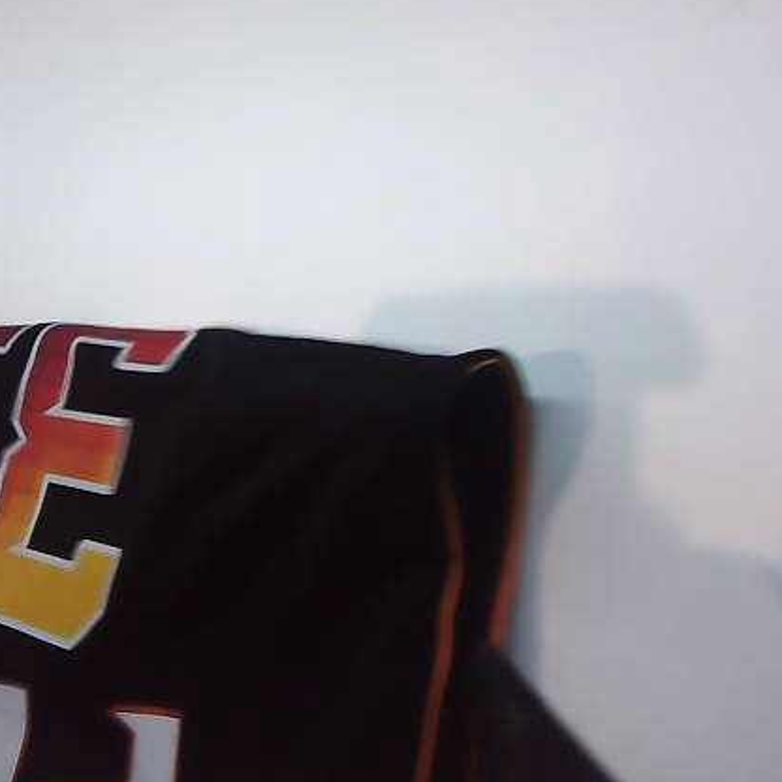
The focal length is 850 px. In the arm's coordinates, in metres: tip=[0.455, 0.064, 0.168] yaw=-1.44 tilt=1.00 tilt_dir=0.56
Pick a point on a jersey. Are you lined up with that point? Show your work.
Jersey: pixel (200, 564)
Spot straight below the gripper: (577, 662)
Offset right in the image ~ -0.096 m
Offset up in the image ~ 0.023 m
Image right, in the arm's axes = (cos(yaw), sin(yaw)) = (cos(-1.44), sin(-1.44)) = (0.130, -0.991)
Image up, in the arm's axes = (-sin(yaw), cos(yaw)) = (0.991, 0.130)
Move = offset right * image right + offset up * image up = -0.096 * (0.130, -0.991) + 0.023 * (0.991, 0.130) = (0.010, 0.098) m
Target = tip + move = (0.455, 0.064) + (0.010, 0.098) = (0.465, 0.162) m
Distance to move = sqrt(0.010**2 + 0.098**2) = 0.099 m
Lined up (within 0.02 m)? 0.099 >= 0.02, so no
